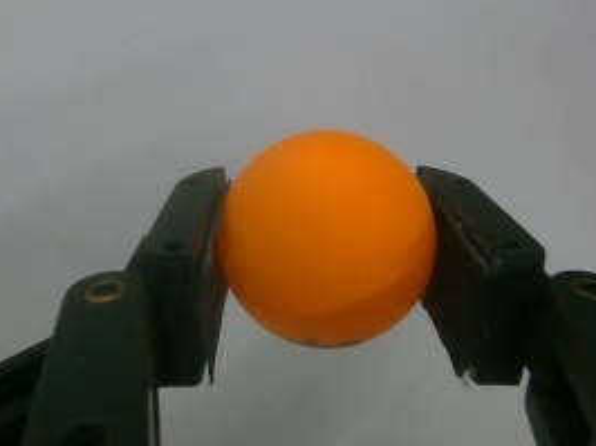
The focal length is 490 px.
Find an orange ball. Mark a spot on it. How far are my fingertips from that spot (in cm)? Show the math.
Where the fingertips would meet: pixel (315, 209), depth: about 11.4 cm
Orange ball: pixel (328, 229), depth: about 6.9 cm
Ahead = object depth - fingertip depth = 6.9 - 11.4 = -4.5 cm
Right of the fingertips: about -0.2 cm
Down from the fingertips: about 0.0 cm
Straight-line distance = sqrt(ahead^2 + right^2 + down^2) = sqrt((-4.5)^2 + (-0.2)^2 + 0.0^2) = 4.5 cm
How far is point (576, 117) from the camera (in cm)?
28.6
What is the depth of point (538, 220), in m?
0.237
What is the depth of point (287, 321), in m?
0.072
